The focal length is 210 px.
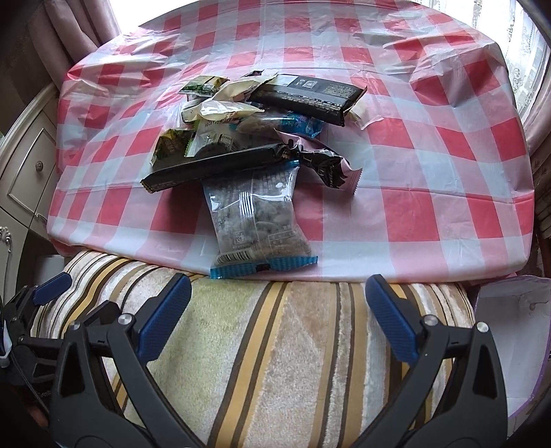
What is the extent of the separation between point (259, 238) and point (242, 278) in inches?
1.62

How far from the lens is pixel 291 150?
0.518ft

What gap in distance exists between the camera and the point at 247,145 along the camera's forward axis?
20.9cm

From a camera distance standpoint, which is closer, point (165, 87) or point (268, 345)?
point (268, 345)

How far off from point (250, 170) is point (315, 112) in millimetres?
90

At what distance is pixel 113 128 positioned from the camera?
30.6 centimetres

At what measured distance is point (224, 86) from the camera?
0.711 feet

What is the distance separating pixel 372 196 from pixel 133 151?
323mm

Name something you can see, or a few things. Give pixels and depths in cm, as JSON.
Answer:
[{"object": "long black bar", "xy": [220, 165], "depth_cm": 15.5}, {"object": "cream wrapper", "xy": [220, 110], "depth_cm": 18.0}, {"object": "pink-and-black wrapper", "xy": [327, 169], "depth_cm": 16.3}, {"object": "striped cushion", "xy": [276, 362], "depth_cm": 8.7}, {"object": "wide black packet", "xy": [309, 93], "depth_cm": 19.6}]

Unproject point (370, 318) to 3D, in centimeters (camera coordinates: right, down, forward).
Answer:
(5.3, 6.0, 10.3)

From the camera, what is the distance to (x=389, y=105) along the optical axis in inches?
9.45

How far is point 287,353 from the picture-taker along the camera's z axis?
9.1 cm

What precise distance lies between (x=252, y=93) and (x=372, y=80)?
20.3 centimetres

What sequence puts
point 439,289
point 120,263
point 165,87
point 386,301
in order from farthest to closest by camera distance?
point 165,87, point 120,263, point 439,289, point 386,301

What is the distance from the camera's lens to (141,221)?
196mm

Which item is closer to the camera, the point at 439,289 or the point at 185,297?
the point at 185,297

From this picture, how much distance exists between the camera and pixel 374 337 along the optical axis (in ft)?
0.304

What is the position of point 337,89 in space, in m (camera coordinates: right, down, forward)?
(0.061, -0.130, 0.188)
